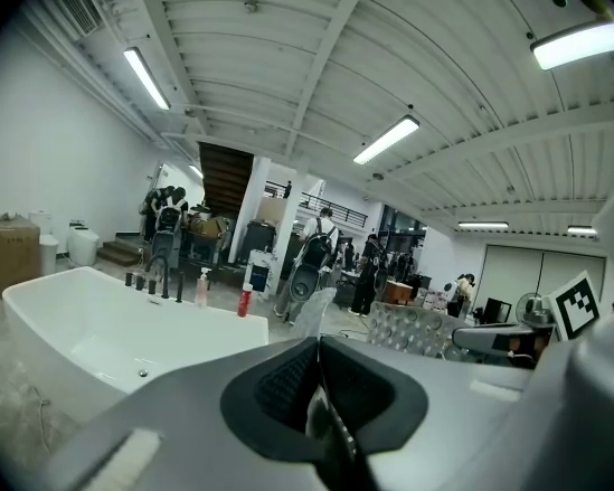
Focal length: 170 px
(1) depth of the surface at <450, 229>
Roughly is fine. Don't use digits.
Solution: Four hundred thirty-seven centimetres
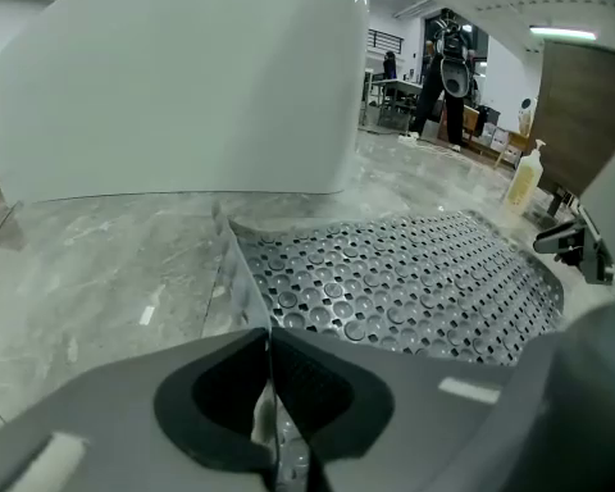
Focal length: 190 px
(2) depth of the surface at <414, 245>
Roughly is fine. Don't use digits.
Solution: Thirty-three centimetres
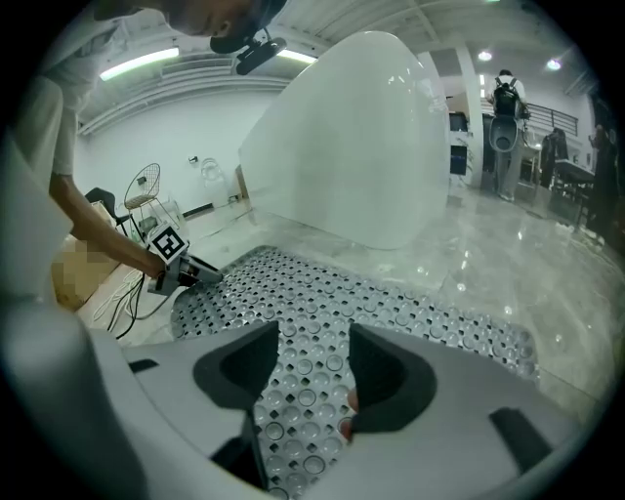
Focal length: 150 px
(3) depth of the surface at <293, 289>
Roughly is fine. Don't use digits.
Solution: Thirty centimetres
